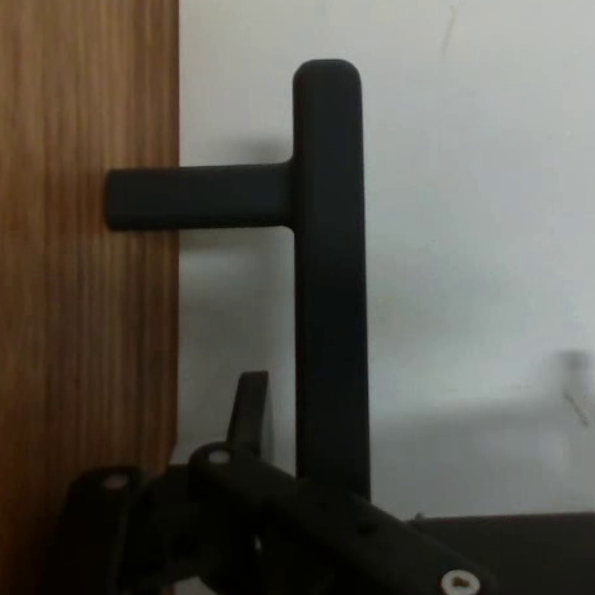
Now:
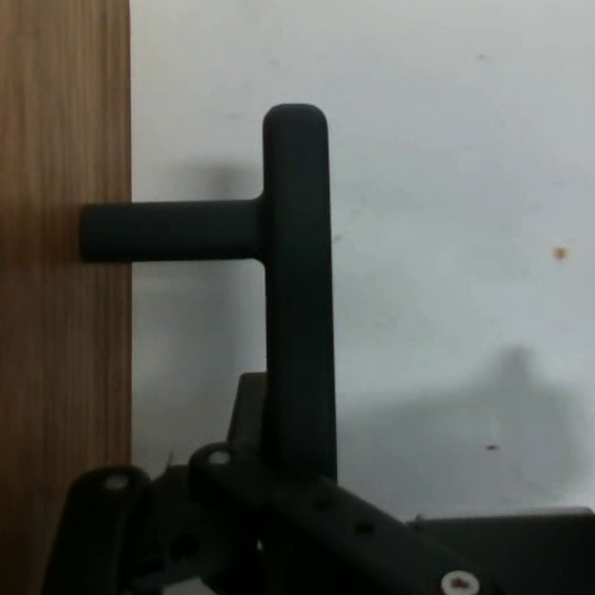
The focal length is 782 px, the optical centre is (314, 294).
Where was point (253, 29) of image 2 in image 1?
out of view
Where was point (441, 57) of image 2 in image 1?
out of view
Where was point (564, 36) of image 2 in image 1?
out of view
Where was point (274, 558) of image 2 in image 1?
on the gripper
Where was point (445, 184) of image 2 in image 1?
out of view
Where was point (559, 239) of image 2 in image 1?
out of view
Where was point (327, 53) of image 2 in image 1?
out of view
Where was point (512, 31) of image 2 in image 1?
out of view
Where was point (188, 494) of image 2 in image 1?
on the gripper
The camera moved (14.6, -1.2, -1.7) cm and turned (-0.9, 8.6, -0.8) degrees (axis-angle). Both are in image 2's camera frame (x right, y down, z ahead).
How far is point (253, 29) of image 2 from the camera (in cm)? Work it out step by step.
In image 1: out of view, so can't triangulate
Depth by eye: about 24.8 cm
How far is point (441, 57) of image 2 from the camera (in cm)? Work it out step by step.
In image 1: out of view, so can't triangulate
Depth by eye: about 24.7 cm
